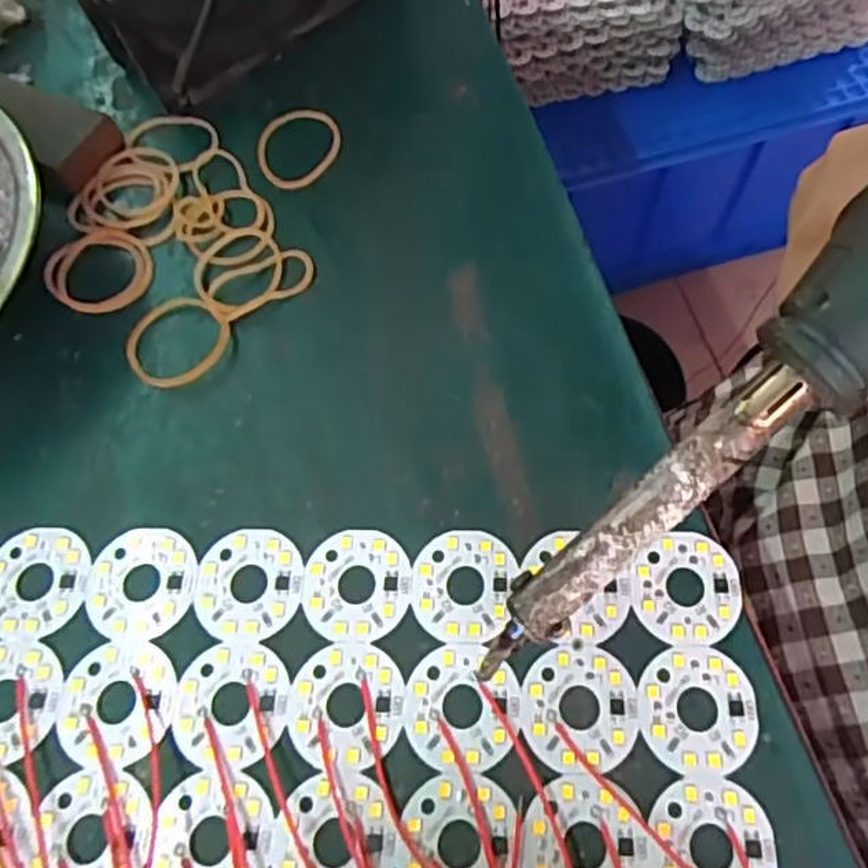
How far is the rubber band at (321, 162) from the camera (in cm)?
28.8
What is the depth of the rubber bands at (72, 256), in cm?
26.4
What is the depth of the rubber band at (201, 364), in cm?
25.1
